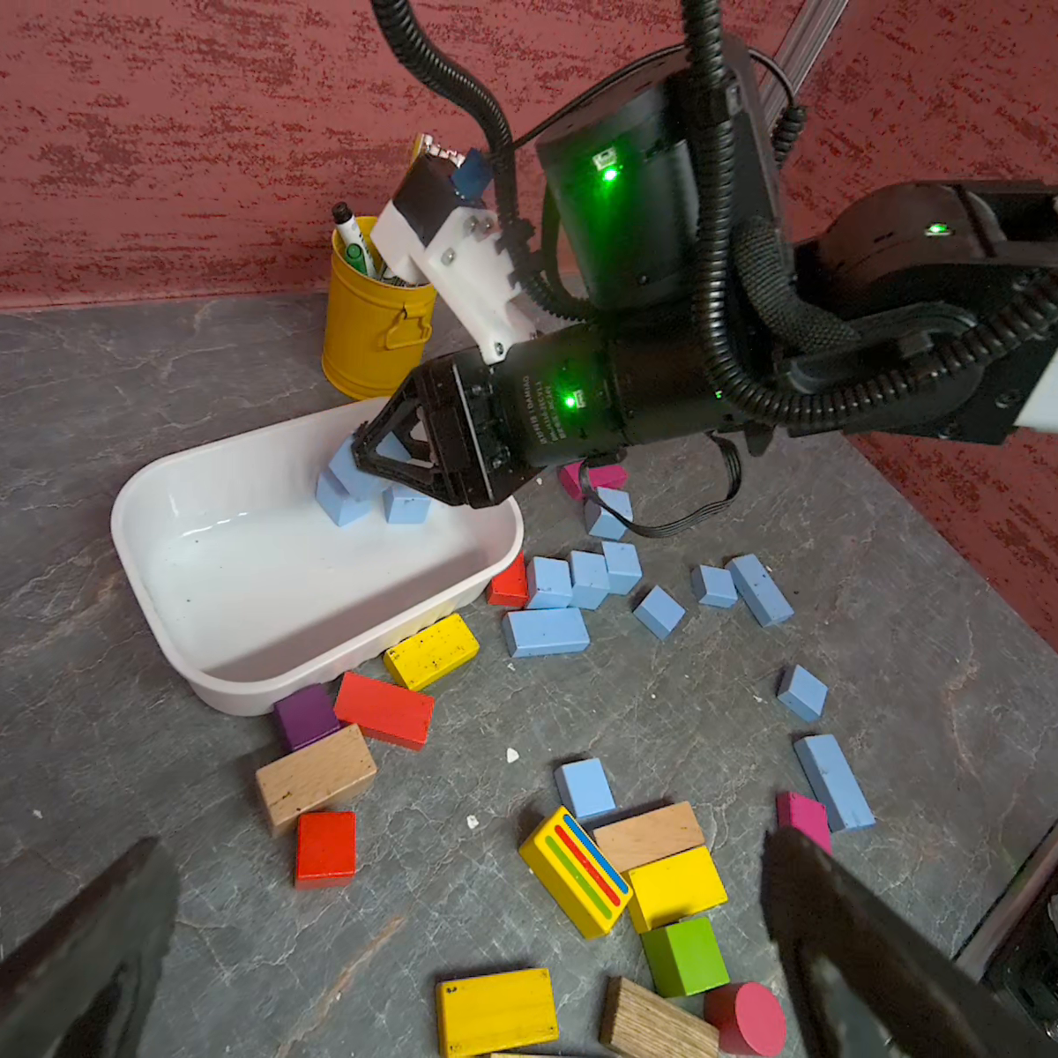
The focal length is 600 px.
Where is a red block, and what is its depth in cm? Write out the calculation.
Position in the image: (391, 711)
Edges: (337, 697), (429, 725)
Apparent span = √((429 - 337)² + (725 - 697)²) = 96 px
True span ≈ 6.0 cm
Depth = focal length · true span / apparent span = 600 · 6.0 / 96 = 37.5 cm
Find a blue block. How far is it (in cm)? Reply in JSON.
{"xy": [825, 765], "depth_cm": 43.7}
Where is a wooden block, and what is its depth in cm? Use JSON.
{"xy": [320, 777], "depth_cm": 32.6}
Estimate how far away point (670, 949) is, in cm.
32.5
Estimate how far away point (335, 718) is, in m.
0.35
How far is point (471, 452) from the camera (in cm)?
26.7
